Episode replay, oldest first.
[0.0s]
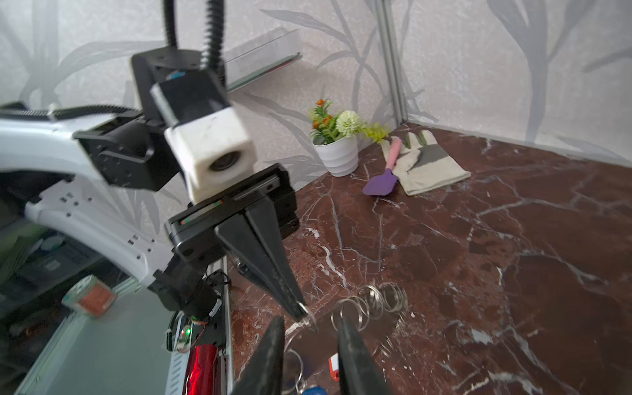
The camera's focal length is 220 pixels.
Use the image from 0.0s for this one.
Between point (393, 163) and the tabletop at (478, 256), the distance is 30.7 centimetres.
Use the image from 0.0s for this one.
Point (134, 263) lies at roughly 36.7 centimetres from the camera.
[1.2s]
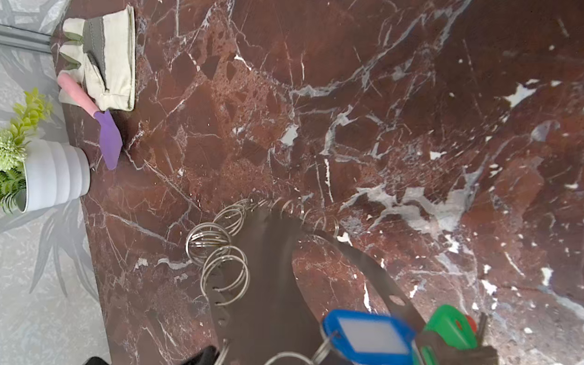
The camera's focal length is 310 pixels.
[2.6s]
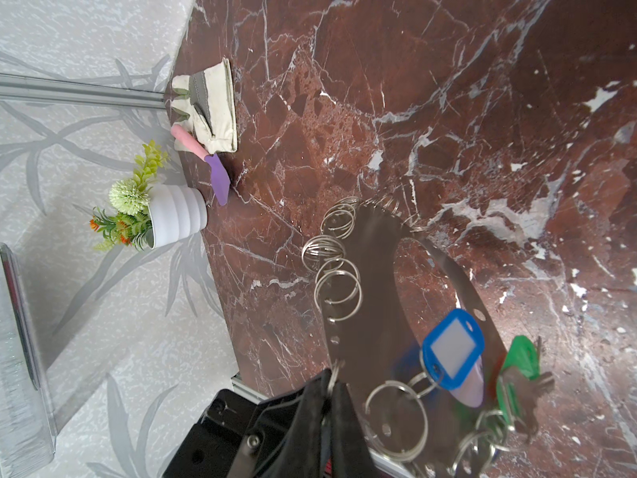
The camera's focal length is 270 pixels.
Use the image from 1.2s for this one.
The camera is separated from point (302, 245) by 30.4 centimetres.
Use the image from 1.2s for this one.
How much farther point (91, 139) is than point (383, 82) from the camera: 28.6 centimetres.
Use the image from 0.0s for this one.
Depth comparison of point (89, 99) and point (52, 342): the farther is point (52, 342).
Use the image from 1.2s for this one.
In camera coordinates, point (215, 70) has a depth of 35.2 centimetres.
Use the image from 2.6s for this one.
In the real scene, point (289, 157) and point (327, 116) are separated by 8.4 centimetres, point to point.
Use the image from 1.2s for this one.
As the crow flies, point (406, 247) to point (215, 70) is 25.4 centimetres.
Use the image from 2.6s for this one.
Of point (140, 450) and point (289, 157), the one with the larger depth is point (140, 450).
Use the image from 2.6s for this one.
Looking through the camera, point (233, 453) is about 15.0 centimetres away.
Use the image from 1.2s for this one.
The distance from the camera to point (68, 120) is 59.8 centimetres.
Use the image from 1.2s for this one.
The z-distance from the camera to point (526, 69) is 21.7 centimetres.
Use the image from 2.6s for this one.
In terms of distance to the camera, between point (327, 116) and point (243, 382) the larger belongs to point (243, 382).
